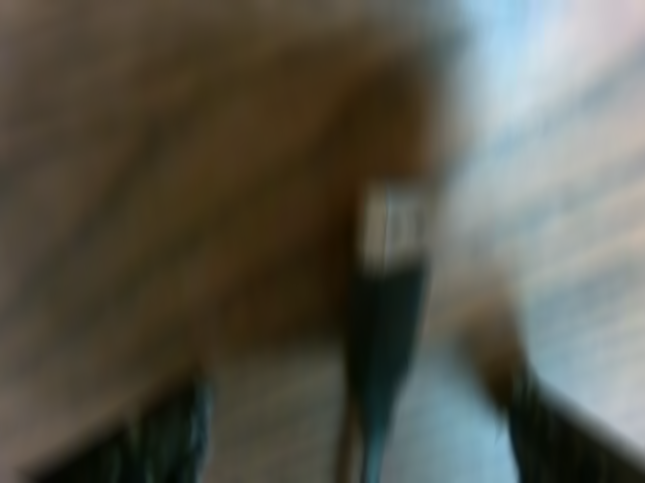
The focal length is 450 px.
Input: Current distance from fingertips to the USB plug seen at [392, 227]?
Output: 4.0 cm
